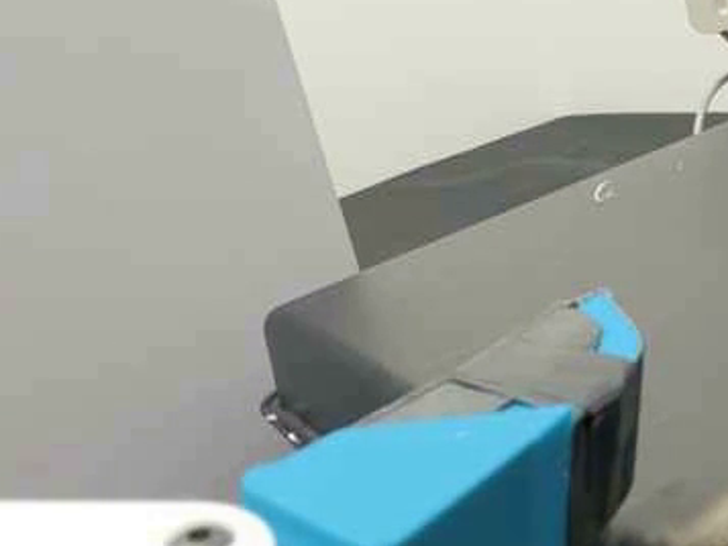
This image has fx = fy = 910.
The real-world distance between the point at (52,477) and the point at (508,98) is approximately 105.3 centimeters.
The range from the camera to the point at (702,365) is 23.0 centimeters.
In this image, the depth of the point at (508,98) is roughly 132.8 centimeters.
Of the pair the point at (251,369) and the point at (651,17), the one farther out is the point at (651,17).
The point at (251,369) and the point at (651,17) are 90.9 centimeters apart.
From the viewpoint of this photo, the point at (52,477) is 39.1 centimeters away.
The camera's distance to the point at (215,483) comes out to 41.8 centimeters.
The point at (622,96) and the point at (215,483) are 97.7 centimeters apart.
